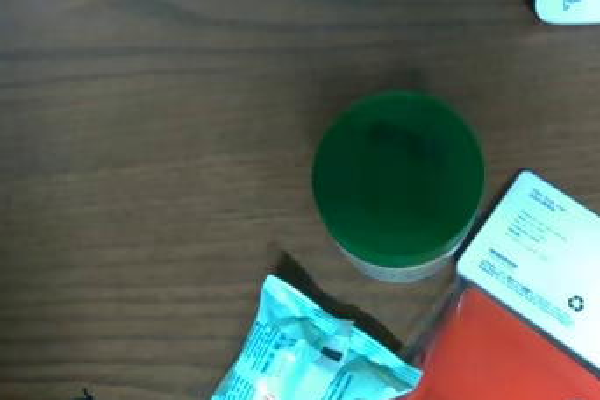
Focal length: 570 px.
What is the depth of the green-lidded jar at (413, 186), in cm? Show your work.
True size: about 6.4 cm
Endpoints: (313, 186), (485, 186)
Size in pixels = 485 - 313 = 172 px
Depth = focal length * true size / size in pixels = 570 * 6.4 / 172 = 21.2 cm
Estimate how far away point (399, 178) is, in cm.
21.3
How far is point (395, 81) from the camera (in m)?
0.308
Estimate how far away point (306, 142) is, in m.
0.307
